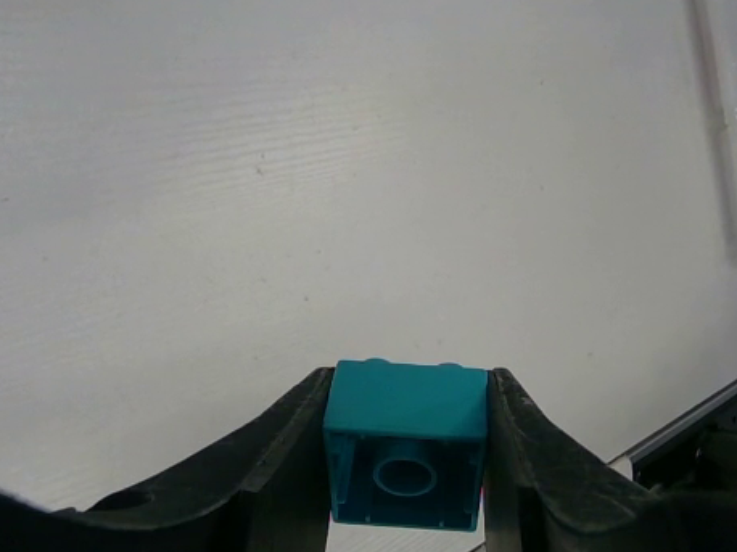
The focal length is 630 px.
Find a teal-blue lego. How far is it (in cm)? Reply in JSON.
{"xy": [404, 425], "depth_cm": 12.1}
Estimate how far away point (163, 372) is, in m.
0.286
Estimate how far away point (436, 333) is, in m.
0.376
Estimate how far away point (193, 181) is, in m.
0.285
